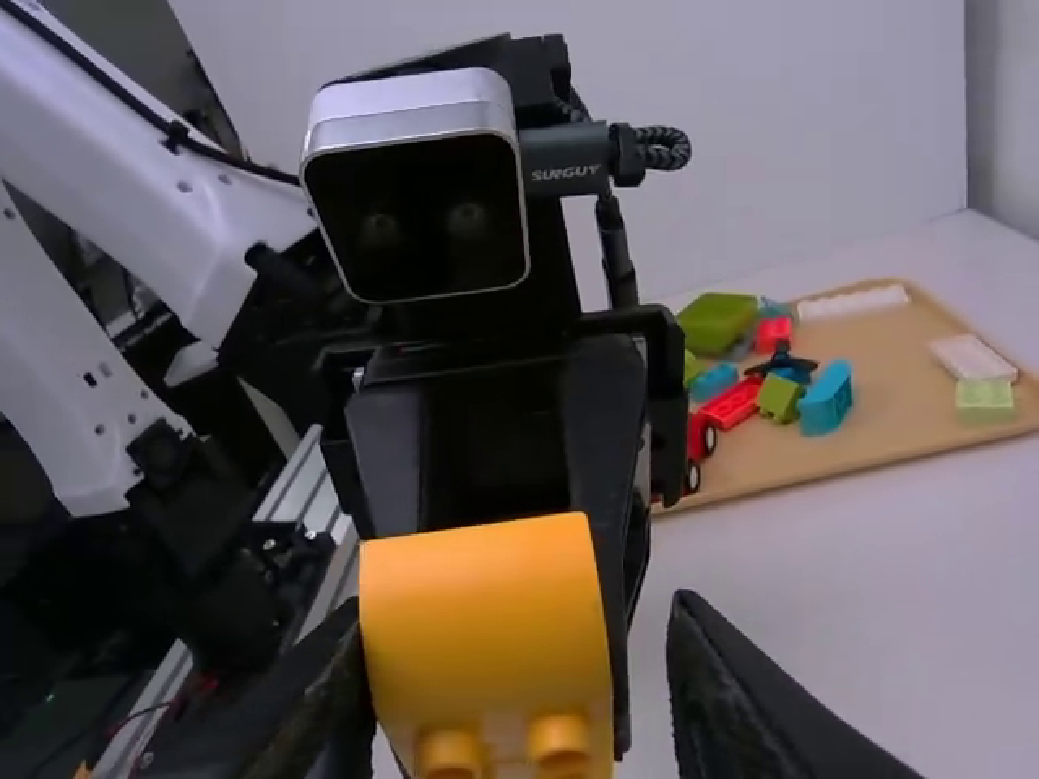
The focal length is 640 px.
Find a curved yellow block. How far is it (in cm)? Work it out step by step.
Pixel: (481, 617)
Edges: (369, 676), (607, 643)
Apparent span = sqrt((607 - 369)^2 + (676 - 643)^2) = 240 px
Real span ≈ 3.1 cm
Distance from the camera = focal length * real span / apparent span = 640 * 3.1 / 240 = 8.3 cm
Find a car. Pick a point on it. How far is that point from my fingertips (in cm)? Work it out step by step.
Where the fingertips would meet: pixel (526, 630), depth ≈ 9.5 cm
Car: pixel (702, 442), depth ≈ 50.2 cm
Ahead = object depth - fingertip depth = 50.2 - 9.5 = 40.7 cm
Right of the fingertips ≈ 14.2 cm
Down from the fingertips ≈ 0.1 cm
Distance = sqrt(ahead^2 + right^2 + down^2) = sqrt(40.7^2 + 14.2^2 + 0.1^2) = 43.1 cm
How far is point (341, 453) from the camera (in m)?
0.18
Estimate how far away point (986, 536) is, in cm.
37.4
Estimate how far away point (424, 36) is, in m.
0.68
